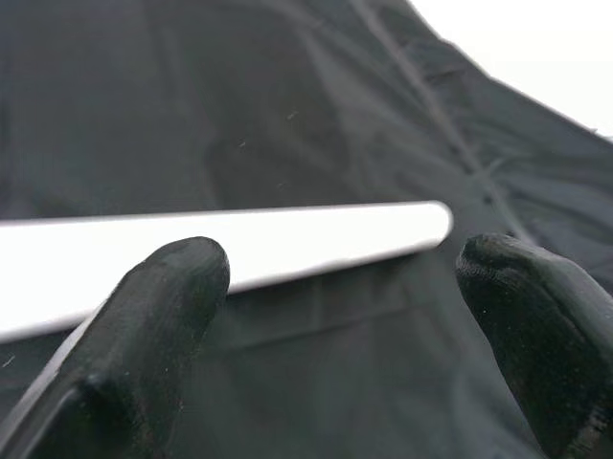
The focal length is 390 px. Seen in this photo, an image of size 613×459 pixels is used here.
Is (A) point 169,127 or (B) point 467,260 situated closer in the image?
(B) point 467,260

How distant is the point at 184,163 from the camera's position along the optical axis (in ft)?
0.69

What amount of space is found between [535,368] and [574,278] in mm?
17

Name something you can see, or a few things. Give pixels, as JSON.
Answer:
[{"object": "leg", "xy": [287, 238]}]

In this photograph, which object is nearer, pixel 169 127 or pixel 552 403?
pixel 552 403

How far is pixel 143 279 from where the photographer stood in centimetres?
7.1

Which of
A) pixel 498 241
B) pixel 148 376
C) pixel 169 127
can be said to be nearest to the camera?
pixel 148 376

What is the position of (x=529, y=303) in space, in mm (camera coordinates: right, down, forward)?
(40, 14, 72)

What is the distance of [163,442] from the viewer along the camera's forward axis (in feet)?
0.23

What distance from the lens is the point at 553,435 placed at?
6.6 centimetres

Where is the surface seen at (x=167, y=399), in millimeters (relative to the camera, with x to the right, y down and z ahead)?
(-25, 30, 68)

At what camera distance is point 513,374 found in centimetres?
7.6

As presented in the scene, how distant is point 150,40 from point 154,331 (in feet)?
0.76

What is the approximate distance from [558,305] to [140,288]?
72 millimetres

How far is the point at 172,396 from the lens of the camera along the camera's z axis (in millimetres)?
71

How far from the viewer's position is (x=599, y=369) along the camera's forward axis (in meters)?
0.06

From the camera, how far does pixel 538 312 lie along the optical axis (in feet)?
0.23

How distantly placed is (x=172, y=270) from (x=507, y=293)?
0.07m
